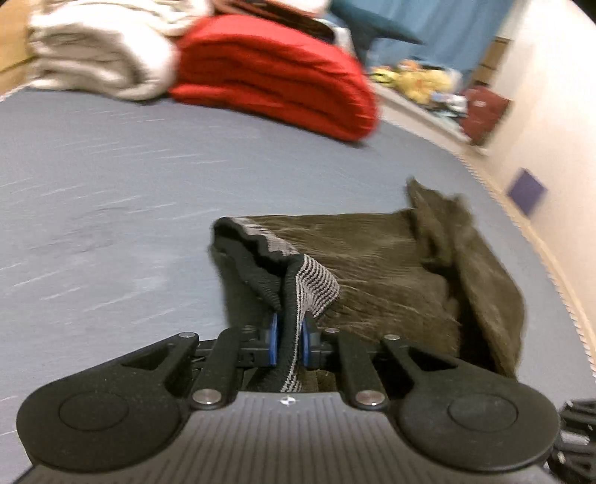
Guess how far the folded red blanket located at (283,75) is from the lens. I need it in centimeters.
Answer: Estimated at 62.4 centimeters.
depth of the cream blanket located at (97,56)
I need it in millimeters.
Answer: That's 492 millimeters.
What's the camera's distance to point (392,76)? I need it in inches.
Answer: It's roughly 53.9 inches from the lens.
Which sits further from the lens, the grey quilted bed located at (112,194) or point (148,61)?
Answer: Point (148,61), by depth.
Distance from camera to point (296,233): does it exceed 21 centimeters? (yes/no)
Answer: Yes.
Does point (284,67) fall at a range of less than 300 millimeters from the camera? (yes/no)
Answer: No.
